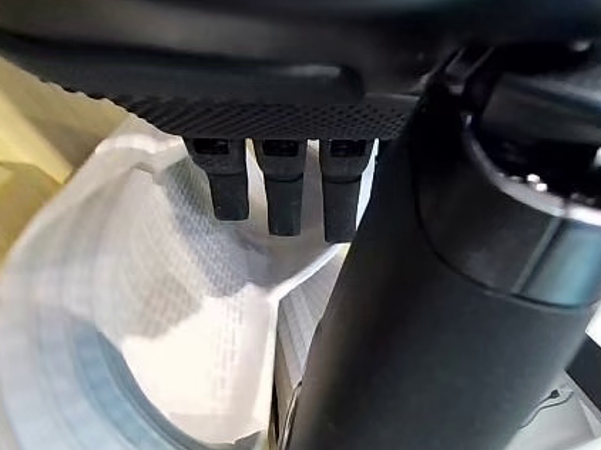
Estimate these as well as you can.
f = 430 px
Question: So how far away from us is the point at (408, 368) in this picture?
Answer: 65 mm

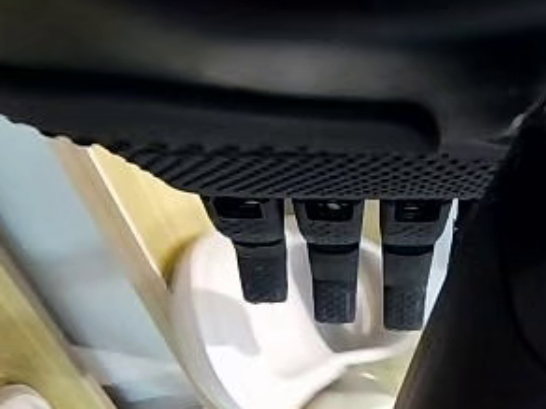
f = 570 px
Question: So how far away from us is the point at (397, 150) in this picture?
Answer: 69 mm

